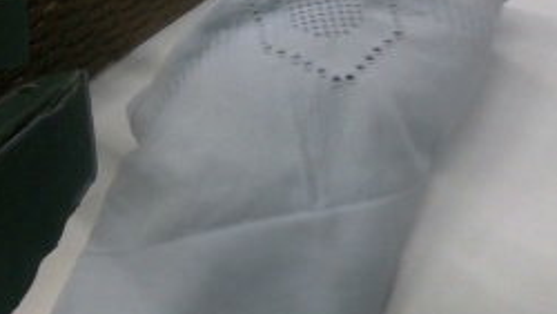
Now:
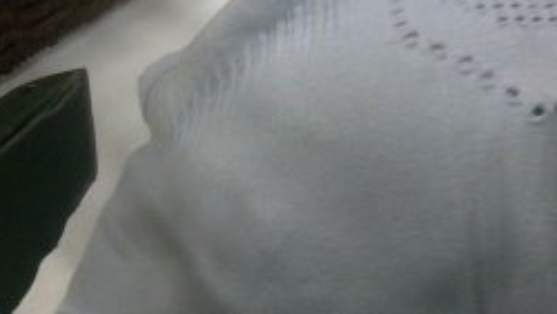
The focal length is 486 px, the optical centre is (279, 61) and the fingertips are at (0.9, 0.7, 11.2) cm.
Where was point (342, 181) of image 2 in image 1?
[236, 127]
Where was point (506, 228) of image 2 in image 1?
[324, 141]
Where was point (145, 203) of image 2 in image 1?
[137, 172]
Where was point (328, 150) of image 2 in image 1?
[228, 112]
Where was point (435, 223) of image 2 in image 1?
[284, 142]
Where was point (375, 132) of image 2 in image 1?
[251, 99]
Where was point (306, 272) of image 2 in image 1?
[220, 178]
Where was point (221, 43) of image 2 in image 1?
[173, 68]
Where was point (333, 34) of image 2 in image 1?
[230, 52]
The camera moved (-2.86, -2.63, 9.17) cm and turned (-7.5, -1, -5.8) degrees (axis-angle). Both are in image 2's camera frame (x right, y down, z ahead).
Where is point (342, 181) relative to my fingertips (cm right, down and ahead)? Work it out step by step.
Match in image 1: (236, 127)
Lens distortion: small
Corrected for the turn = (236, 127) rotated by (7.5, 1, 5.8) degrees = (242, 59)
Parallax in y = 59 - 181 = -122 px
Pixels from centre = 59 - 61 = -2 px
Depth = (focal length * move down - pixels from centre * move ahead) / parallax = (486 * (-2.63) - (-2) * 9.17) / (-122) = (-1278.18 - (-18.34)) / (-122) = -1259.84 / (-122) = 10.3 cm
Right of the camera = (x - centre x) * depth / focal length = (342 - 279) * 10.3 / 486 = 1.3 cm
Down from the camera = (y - centre y) * depth / focal length = (181 - 61) * 10.3 / 486 = 2.5 cm
Offset = (right, down, depth) - fingertips = (1.3, 2.5, 10.3) - (0.9, 0.7, 11.2) = (0.4, 1.8, -0.9) cm
Would the fingertips close on that exact spot? maybe
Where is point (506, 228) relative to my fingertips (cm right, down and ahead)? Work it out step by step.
Match in image 1: (324, 141)
Lens distortion: small
Corrected for the turn = (324, 141) rotated by (7.5, 1, 5.8) degrees = (327, 81)
Parallax in x = 327 - 506 = -179 px
Pixels from centre = 327 - 279 = 48 px
Depth = (focal length * move right - pixels from centre * move ahead) / parallax = (486 * (-2.86) - 48 * 9.17) / (-179) = (-1389.96 - 440.16) / (-179) = -1830.12 / (-179) = 10.2 cm
Right of the camera = (x - centre x) * depth / focal length = (506 - 279) * 10.2 / 486 = 4.8 cm
Down from the camera = (y - centre y) * depth / focal length = (228 - 61) * 10.2 / 486 = 3.5 cm
Offset = (right, down, depth) - fingertips = (4.8, 3.5, 10.2) - (0.9, 0.7, 11.2) = (3.9, 2.8, -1.0) cm
Would the fingertips close on that exact spot? no
